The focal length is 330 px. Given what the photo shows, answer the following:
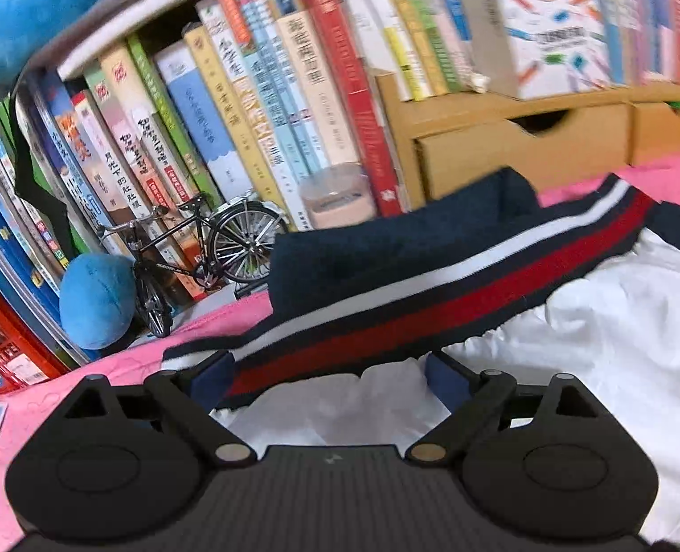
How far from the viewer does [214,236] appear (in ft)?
0.836

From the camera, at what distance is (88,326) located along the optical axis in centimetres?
19.6

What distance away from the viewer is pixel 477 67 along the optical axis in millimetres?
215

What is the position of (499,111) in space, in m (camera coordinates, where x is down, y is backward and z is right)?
(-0.124, -0.208, 0.121)

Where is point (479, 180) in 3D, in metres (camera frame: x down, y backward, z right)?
(-0.061, -0.196, 0.091)

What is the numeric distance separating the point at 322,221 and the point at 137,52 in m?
0.197

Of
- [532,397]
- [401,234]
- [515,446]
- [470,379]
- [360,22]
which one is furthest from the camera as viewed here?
[360,22]

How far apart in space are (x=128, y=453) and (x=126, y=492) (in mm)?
11

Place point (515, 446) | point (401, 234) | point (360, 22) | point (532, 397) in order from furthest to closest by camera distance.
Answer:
point (360, 22)
point (401, 234)
point (532, 397)
point (515, 446)

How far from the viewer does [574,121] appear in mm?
217

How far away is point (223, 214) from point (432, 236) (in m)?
0.165

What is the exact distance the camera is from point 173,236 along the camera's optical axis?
0.246 metres

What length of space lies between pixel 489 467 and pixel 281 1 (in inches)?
10.41

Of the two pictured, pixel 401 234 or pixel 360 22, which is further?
pixel 360 22

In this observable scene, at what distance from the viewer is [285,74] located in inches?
8.12

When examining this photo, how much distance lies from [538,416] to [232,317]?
0.202 meters

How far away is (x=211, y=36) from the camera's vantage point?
180 mm

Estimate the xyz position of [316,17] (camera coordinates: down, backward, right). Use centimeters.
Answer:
(-16.5, -16.4, -1.4)

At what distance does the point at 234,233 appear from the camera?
0.258 meters

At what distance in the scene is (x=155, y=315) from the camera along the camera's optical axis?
244 mm

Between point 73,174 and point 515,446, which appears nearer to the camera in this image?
point 515,446

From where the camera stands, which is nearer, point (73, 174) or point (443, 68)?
point (73, 174)

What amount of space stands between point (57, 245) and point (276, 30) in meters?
0.240
